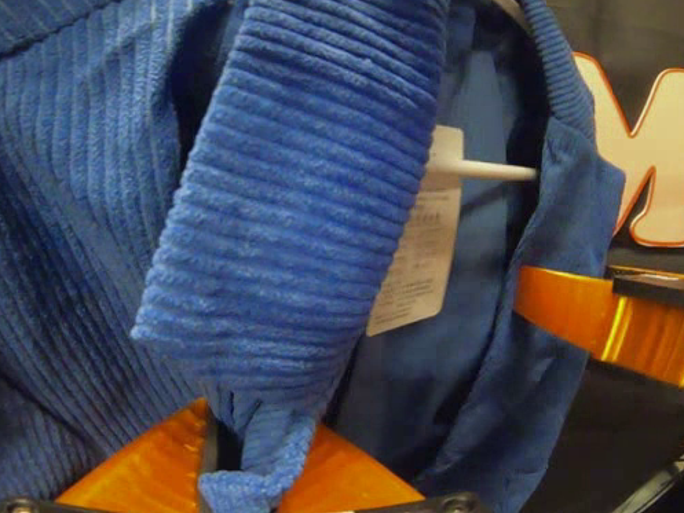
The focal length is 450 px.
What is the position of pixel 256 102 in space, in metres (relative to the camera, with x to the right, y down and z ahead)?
(-0.015, -0.031, 0.073)

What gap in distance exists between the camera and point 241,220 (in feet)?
0.251

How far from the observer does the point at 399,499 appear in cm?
8.6

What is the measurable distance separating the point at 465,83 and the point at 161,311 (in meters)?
0.169

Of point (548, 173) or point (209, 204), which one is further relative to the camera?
point (548, 173)

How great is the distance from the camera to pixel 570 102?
0.575ft

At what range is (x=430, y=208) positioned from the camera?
16.7 cm

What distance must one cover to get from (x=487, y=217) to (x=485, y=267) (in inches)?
1.08

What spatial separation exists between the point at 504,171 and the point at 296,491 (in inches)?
6.34

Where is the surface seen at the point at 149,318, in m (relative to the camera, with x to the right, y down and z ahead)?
(-0.033, 0.013, 0.071)

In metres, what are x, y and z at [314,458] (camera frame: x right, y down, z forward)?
(-0.004, 0.060, 0.104)

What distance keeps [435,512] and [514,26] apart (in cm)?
21.4

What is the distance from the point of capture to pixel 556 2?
0.468 metres

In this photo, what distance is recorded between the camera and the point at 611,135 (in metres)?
0.501

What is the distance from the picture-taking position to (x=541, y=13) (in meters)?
0.161

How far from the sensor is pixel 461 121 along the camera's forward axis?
17.9cm

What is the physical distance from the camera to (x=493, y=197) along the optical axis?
0.660 ft

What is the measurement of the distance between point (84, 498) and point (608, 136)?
0.647 metres

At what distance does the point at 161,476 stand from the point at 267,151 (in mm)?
85
